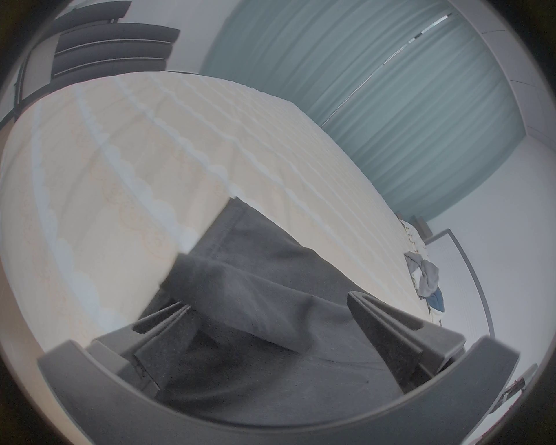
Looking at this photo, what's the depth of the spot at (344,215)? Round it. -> approximately 0.32 m
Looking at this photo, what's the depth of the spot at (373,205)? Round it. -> approximately 0.63 m
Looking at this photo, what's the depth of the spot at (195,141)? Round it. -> approximately 0.16 m
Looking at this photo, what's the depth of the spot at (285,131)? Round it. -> approximately 0.40 m
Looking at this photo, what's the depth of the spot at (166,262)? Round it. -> approximately 0.09 m
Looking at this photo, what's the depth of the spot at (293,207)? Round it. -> approximately 0.21 m
